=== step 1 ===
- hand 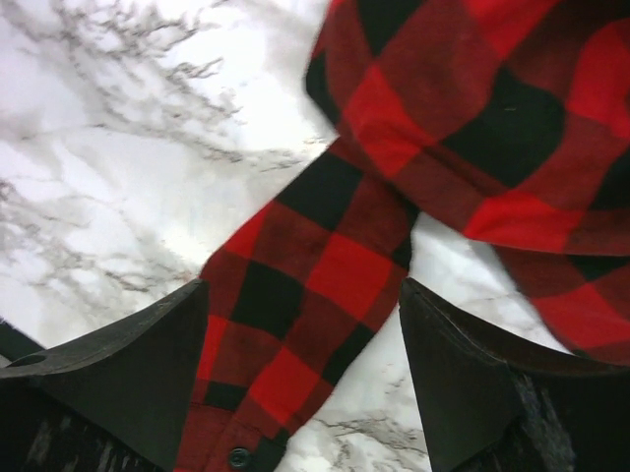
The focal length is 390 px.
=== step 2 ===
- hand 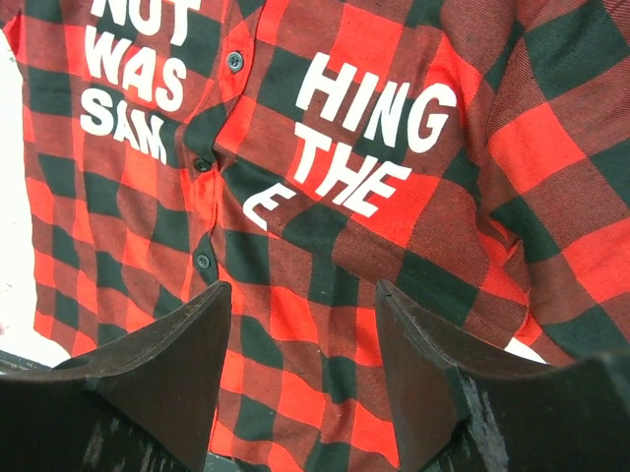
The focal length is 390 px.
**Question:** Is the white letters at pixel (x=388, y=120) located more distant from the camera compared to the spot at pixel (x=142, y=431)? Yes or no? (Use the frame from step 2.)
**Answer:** Yes

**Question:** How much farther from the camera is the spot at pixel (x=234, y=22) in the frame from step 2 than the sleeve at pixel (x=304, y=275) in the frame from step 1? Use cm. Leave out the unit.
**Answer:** 3.9

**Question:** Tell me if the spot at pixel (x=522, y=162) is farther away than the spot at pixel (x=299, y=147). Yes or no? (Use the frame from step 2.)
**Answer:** No

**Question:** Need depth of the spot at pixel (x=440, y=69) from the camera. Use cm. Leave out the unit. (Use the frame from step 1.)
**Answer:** 12.7

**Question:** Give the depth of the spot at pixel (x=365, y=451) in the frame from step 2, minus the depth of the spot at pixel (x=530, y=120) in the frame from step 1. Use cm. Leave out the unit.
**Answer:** 16.0

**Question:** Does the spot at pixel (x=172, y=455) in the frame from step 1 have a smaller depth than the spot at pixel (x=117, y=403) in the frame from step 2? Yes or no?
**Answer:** No

